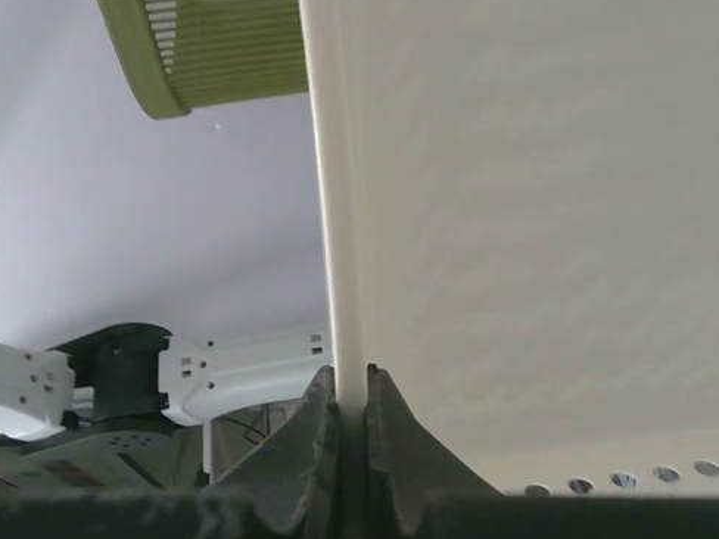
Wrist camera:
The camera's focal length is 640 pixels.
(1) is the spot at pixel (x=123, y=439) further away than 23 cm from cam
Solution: yes
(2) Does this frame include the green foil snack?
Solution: no
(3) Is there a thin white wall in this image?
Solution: yes
